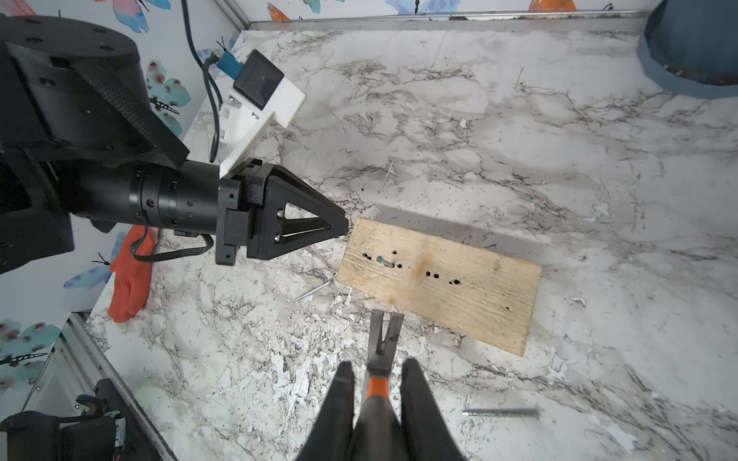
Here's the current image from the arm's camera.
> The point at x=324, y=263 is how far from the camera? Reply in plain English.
From the viewpoint of this photo, the point at x=324, y=263 is 364 mm away.
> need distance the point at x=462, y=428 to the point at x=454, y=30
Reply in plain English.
Straight-line distance, the point at x=462, y=428 to the point at x=454, y=30: 486 mm.
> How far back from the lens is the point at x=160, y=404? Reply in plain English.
The point at x=160, y=404 lies at roughly 407 mm from the camera.
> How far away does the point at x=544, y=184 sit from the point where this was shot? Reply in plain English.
The point at x=544, y=184 is at a depth of 288 mm.
